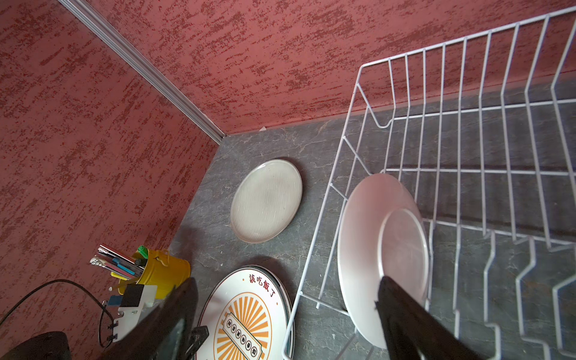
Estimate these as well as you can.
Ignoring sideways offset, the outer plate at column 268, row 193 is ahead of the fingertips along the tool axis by 371 mm.
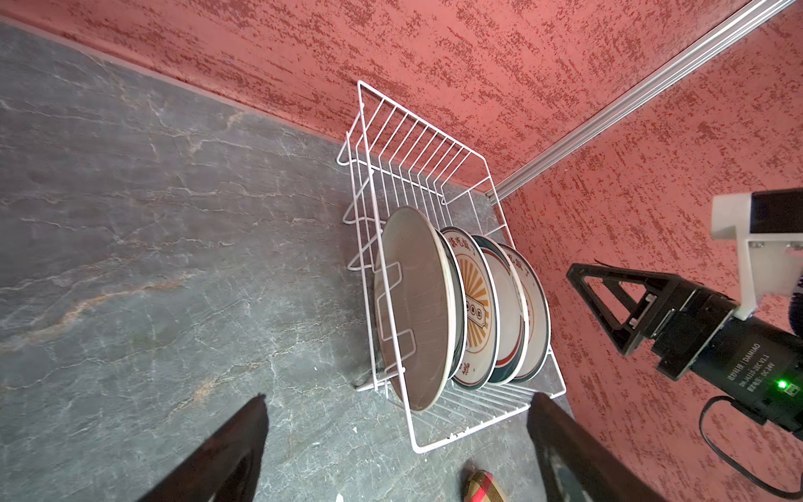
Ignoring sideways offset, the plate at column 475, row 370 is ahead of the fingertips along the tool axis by 170 mm.
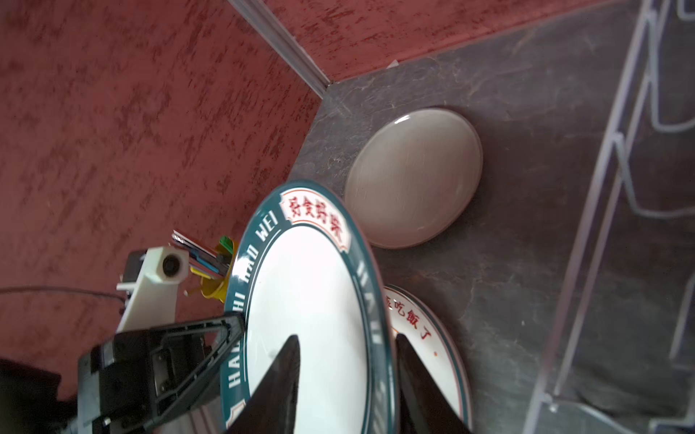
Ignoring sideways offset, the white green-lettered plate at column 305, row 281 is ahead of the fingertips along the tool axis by 58 mm.
